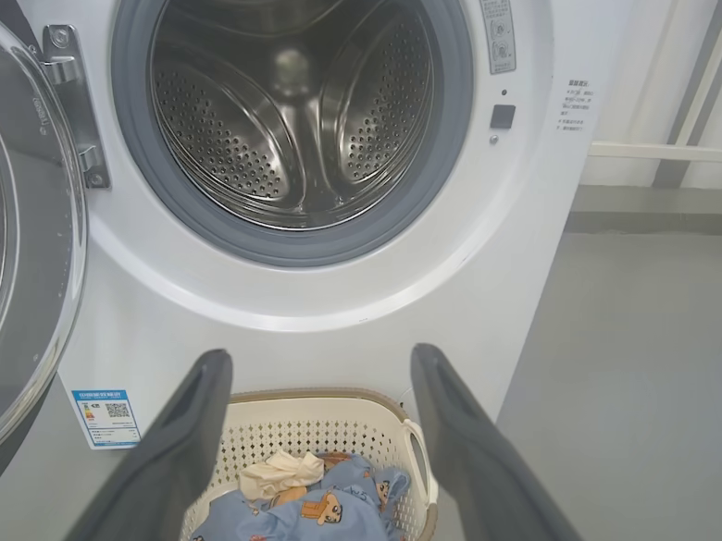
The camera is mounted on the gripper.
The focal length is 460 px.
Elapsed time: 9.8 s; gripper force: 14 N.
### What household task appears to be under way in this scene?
Doing the laundry.

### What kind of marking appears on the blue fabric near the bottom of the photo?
The blue fabric is printed with brown cartoon animal figures.

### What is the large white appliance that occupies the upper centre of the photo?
A front-loading washing machine.

### Camera-to-surface at <47, 460> range?
583 millimeters

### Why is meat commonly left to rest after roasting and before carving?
Resting allows the meat to retain more of its juices when it is carved.

### Can you see whether the grey gasket at <155, 155> or the surface at <701, 409> is farther from the camera?
the surface at <701, 409>

### Checking: how far is the surface at <567, 442> from my camera right now?
687 millimeters

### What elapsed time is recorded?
The recorded elapsed time is 9.8 s.

